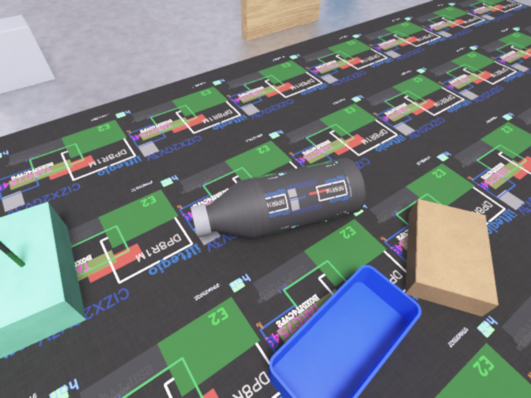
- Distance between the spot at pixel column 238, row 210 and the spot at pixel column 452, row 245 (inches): 7.9
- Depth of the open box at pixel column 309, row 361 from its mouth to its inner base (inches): 1.1
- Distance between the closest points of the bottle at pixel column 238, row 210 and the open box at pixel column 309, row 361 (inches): 2.3
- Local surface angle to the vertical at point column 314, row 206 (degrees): 31
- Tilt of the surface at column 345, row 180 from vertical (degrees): 64
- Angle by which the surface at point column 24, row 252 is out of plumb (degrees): 90
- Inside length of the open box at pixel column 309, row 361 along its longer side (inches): 4.6
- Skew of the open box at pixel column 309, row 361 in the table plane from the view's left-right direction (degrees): 43
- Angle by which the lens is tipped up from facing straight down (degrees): 40
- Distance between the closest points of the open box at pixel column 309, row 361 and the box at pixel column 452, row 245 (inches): 0.7
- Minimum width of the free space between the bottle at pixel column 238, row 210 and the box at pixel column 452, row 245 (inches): 2.1
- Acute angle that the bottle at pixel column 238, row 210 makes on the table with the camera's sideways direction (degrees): 18
